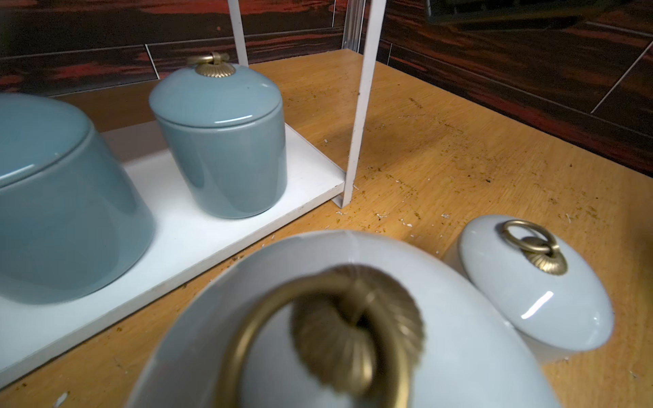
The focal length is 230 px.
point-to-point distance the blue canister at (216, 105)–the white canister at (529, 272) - 175 millimeters
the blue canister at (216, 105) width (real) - 70 millimeters
